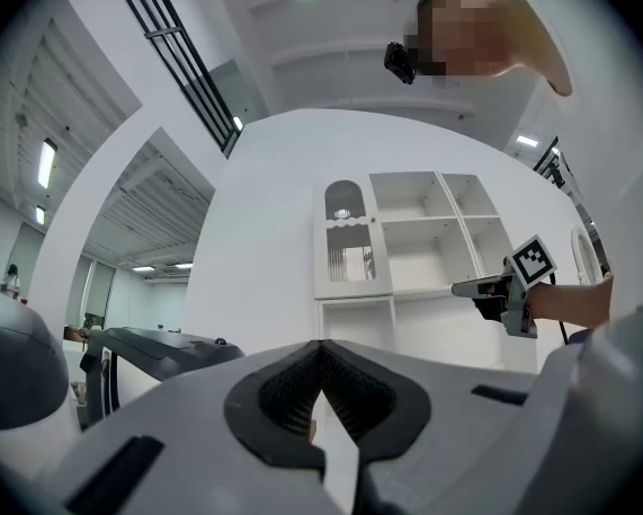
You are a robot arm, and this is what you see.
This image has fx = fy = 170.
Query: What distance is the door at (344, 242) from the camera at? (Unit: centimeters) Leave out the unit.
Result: 71.1
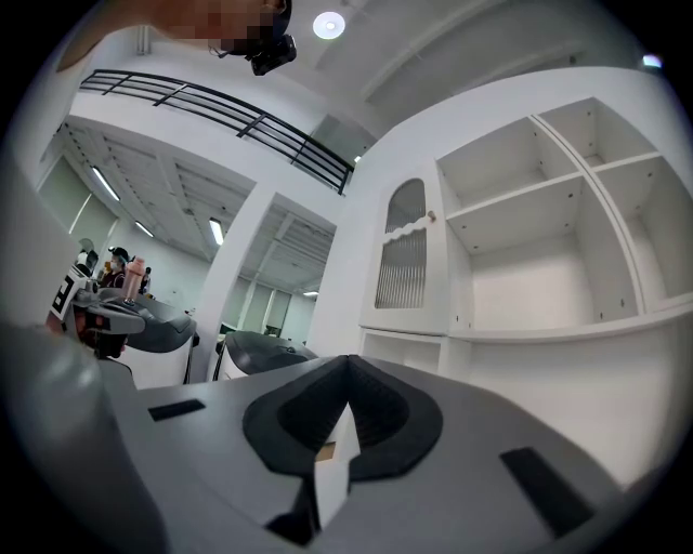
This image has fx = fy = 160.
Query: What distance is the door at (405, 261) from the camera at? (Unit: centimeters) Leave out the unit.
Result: 48.5
